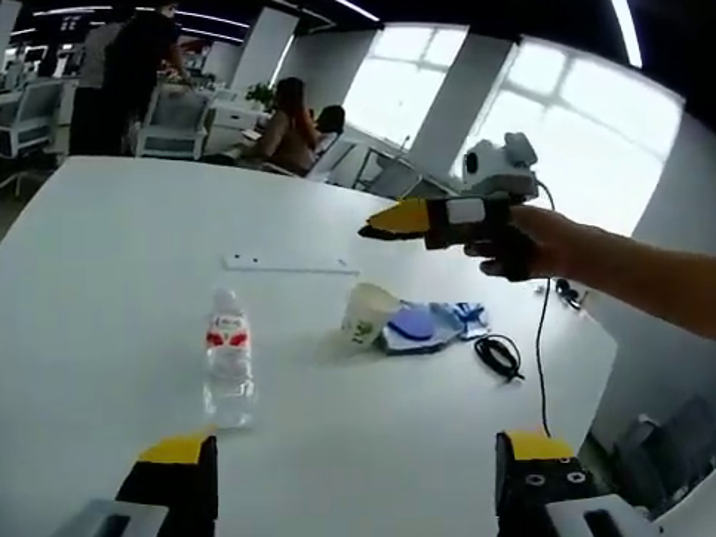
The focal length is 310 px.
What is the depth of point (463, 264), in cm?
106.4
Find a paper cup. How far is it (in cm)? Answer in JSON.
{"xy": [372, 306], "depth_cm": 42.6}
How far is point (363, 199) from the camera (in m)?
1.217
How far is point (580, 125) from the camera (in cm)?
179.7
